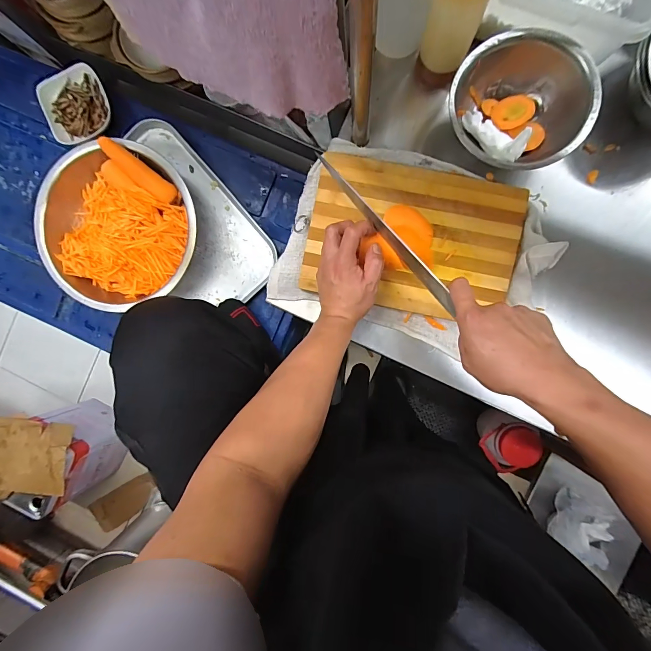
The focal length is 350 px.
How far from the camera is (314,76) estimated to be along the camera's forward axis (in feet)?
1.343

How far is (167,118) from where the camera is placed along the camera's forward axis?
2.627ft

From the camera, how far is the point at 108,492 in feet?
5.226

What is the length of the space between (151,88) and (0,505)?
1.405 metres

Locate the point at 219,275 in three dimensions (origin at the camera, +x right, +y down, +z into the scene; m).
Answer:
(-0.248, -0.117, 0.824)

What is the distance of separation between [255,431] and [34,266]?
920 mm

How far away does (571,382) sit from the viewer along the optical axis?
28.0 centimetres

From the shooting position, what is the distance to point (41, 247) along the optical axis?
2.459ft

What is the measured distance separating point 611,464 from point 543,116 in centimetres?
47.4

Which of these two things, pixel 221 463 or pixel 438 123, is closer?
pixel 221 463

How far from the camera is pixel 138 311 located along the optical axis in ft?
1.294

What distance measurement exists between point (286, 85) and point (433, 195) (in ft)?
0.788

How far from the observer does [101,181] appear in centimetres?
77.0

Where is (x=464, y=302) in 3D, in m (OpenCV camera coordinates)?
(0.140, -0.023, 0.350)

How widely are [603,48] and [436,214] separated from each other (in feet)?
0.886

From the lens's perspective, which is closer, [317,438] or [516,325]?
[516,325]

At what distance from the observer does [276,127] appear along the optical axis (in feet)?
2.542

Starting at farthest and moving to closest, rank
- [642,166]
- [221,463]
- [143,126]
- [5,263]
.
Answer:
[5,263], [143,126], [642,166], [221,463]

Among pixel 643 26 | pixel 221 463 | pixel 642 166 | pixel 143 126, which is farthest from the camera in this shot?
pixel 143 126

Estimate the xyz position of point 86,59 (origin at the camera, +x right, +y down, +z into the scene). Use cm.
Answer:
(-52.3, -58.2, 77.0)

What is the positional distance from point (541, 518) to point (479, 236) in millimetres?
1024

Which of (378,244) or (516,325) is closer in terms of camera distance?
(516,325)

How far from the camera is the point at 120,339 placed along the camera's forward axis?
386 mm
